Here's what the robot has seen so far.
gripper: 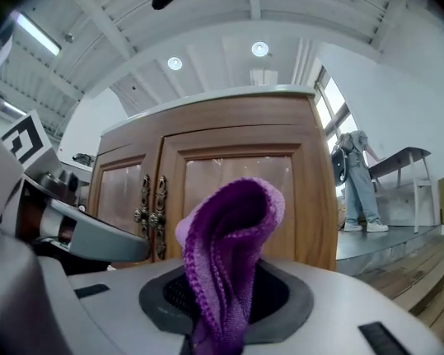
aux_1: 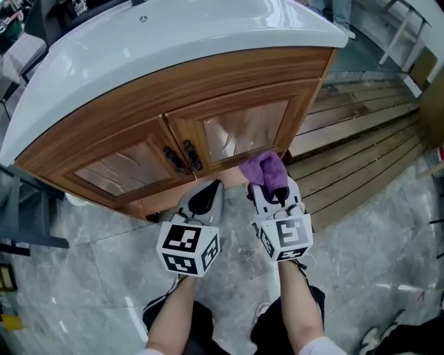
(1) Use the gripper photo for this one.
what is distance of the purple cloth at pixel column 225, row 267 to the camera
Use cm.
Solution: Approx. 6.6 cm
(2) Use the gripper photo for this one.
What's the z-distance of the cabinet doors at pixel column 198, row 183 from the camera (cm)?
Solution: Approx. 19.6 cm
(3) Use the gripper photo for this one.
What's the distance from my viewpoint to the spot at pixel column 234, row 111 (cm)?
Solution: Approx. 21.1 cm
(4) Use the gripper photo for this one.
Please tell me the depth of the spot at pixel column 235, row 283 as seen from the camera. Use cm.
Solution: Approx. 6.7 cm
